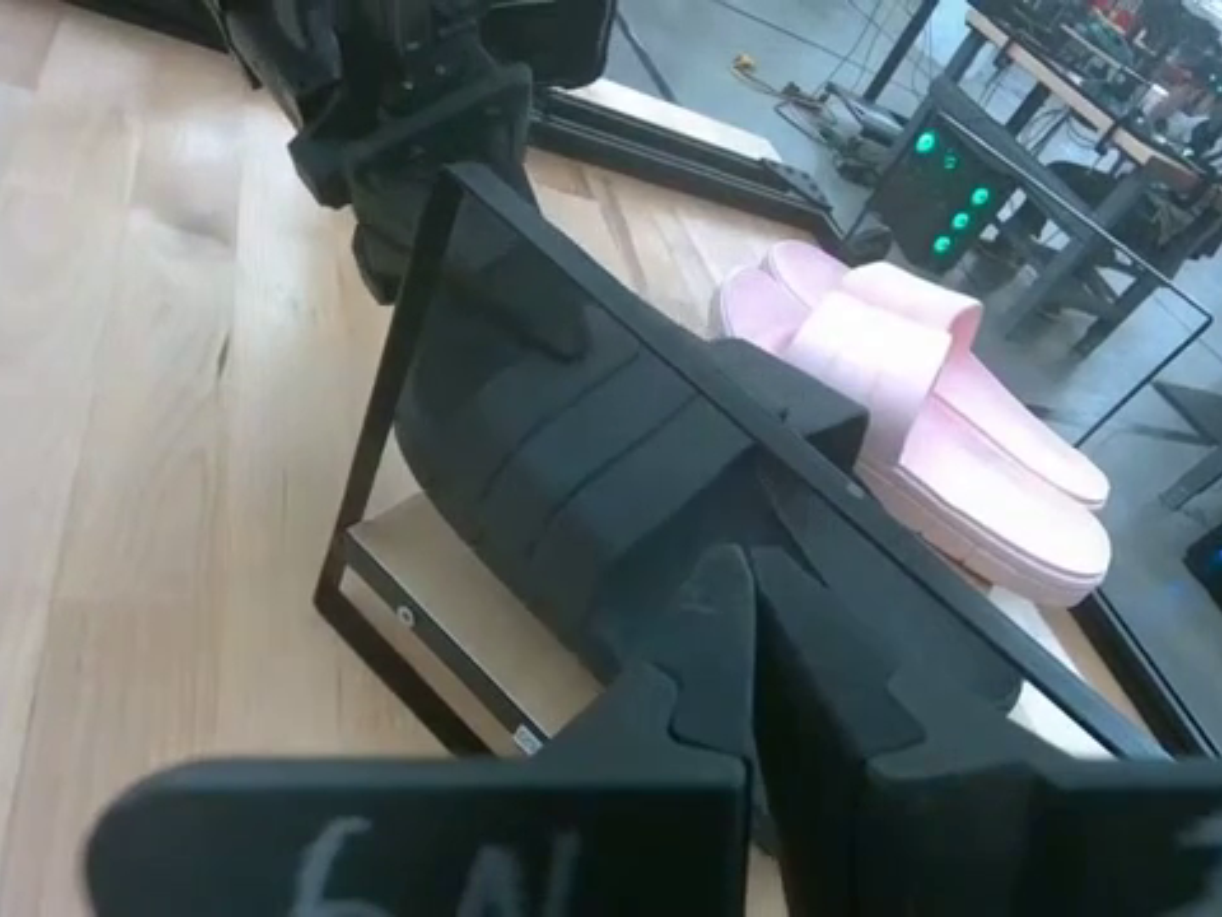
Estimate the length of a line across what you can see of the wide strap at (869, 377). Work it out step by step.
Real size ~ 6.9 cm
Edges: (793, 341), (922, 403)
Apparent size = sqrt((922 - 793)**2 + (403 - 341)**2) = 143 px
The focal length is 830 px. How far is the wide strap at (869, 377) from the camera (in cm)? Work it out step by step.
Depth = focal length * real size / apparent size = 830 * 6.9 / 143 = 40.0 cm
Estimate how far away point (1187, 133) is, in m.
3.407
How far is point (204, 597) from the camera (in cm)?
27.6
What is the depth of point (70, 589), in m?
0.258
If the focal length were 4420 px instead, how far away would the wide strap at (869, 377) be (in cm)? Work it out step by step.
Depth = focal length * real size / apparent size = 4420 * 6.9 / 143 = 213.3 cm
